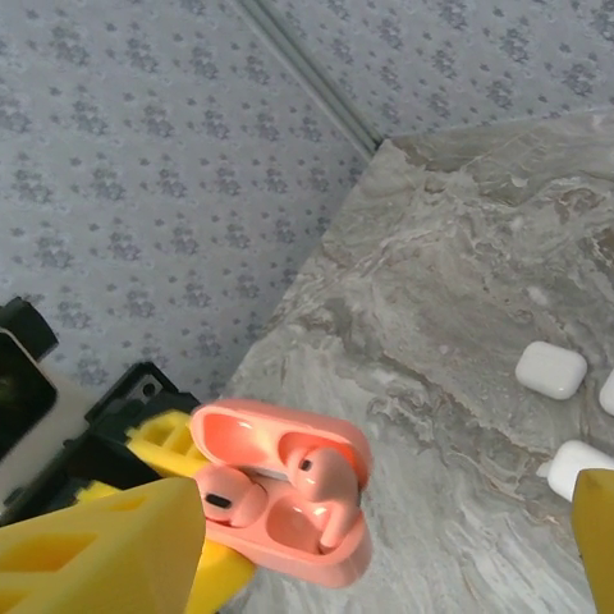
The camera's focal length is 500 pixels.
Input: How far in the gripper's pointing direction does the pink case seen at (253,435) lie beyond the fingertips? Tell me briefly.
Output: About 1.9 inches, forward only.
Input: Should the jaws be shifted right to match up with the pink case? Reply YES or NO.
Output: NO
